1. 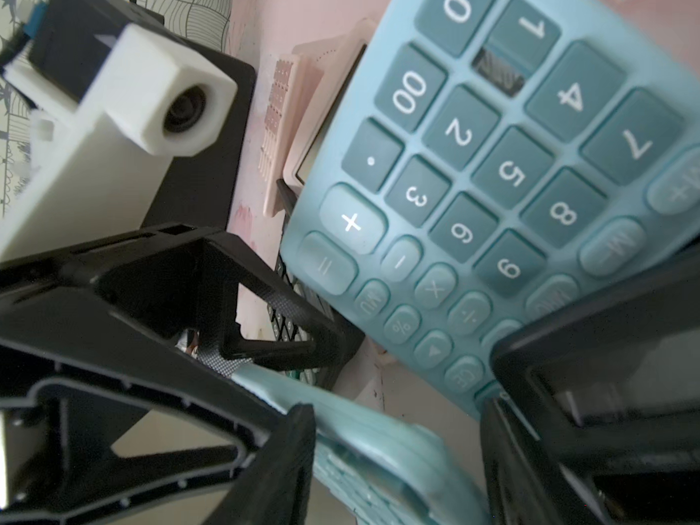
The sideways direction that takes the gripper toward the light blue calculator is right.
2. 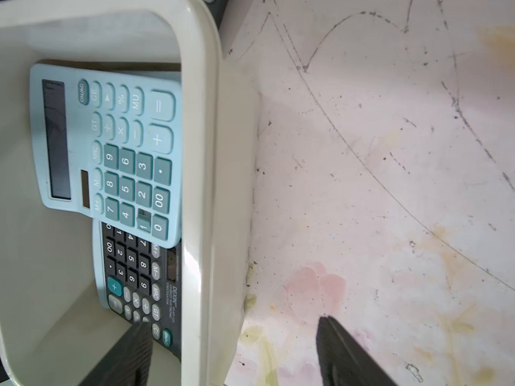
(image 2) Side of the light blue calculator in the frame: left.
